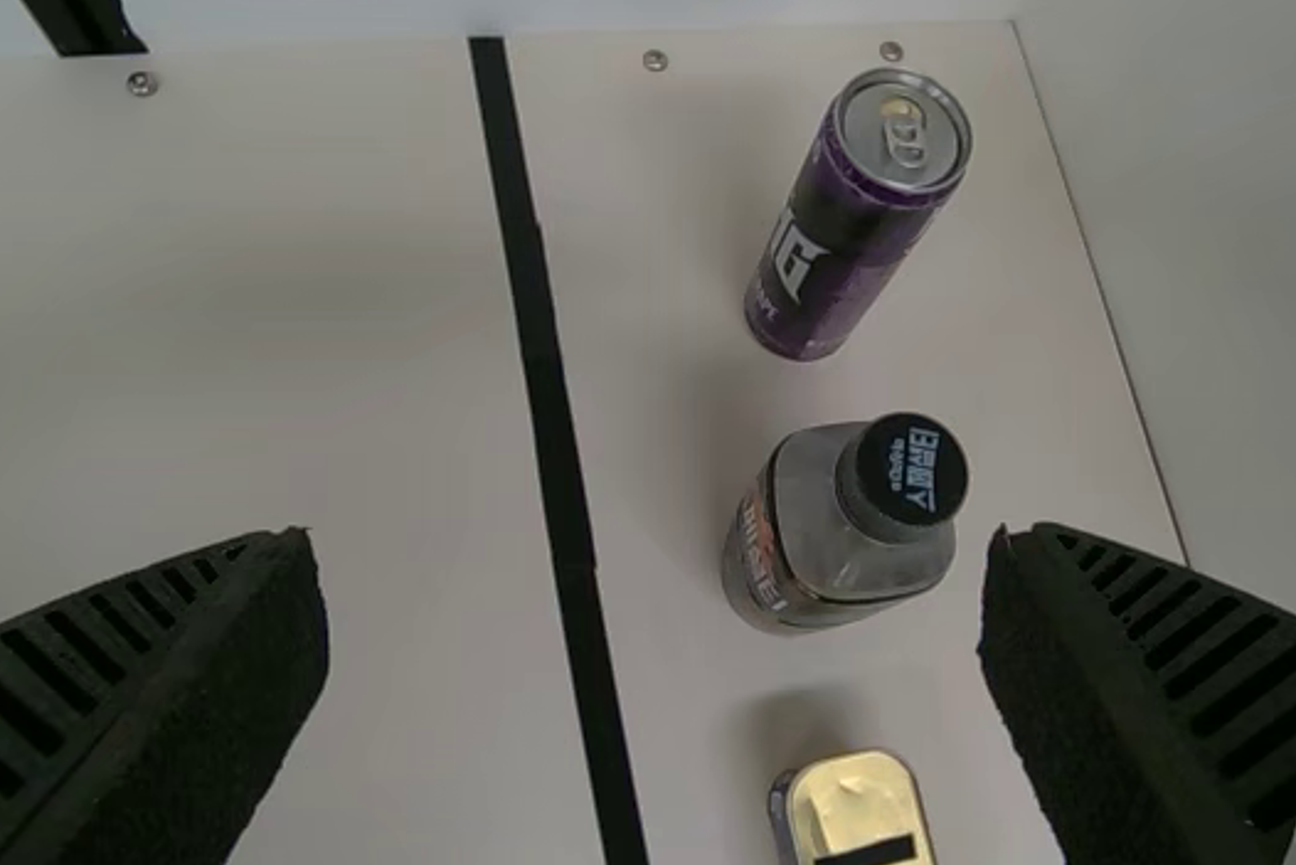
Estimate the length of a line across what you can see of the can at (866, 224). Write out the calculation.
Real size ~ 5.1 cm
Edges: (797, 184), (908, 248)
Size in the image = sqrt((908 - 797)**2 + (248 - 184)**2) = 128 px
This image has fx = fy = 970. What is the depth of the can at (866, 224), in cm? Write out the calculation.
Depth = focal length * real size / size in the image = 970 * 5.1 / 128 = 38.6 cm
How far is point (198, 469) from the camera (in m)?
0.423
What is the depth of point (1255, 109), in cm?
42.7
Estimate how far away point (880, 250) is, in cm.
38.8
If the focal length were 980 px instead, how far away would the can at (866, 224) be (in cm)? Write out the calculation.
Depth = focal length * real size / size in the image = 980 * 5.1 / 128 = 39.0 cm
